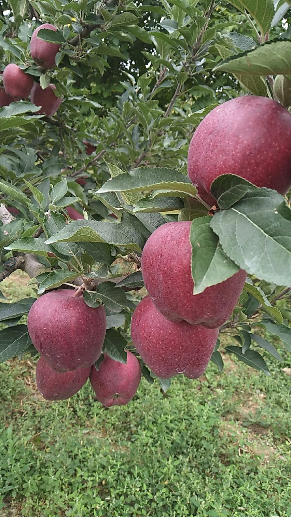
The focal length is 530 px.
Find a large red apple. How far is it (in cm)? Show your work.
Location: (179, 279)
Edge pixels: (147, 239), (222, 323)
Size in the image = √((222 − 147)² + (323 − 239)²) = 113 px
Real size ≈ 8.3 cm
Depth = focal length × real size ÷ size in the image = 530 × 8.3 ÷ 113 = 38.9 cm
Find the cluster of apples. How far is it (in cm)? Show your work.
Location: (77, 351)
Edge pixels: (35, 300), (121, 405)
Size in the image = √((121 − 35)² + (405 − 300)²) = 136 px
Real size ≈ 14.2 cm
Depth = focal length × real size ÷ size in the image = 530 × 14.2 ÷ 136 = 55.3 cm
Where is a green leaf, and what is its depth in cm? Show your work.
Location: (101, 234)
Edge pixels: (50, 237), (145, 237)
Size in the image = 145 − 50 = 95 px
Real size ≈ 8.1 cm
Depth = focal length × real size ÷ size in the image = 530 × 8.1 ÷ 95 = 45.2 cm
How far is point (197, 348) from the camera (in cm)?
46.7
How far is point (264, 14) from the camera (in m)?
0.365
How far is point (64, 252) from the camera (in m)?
0.552
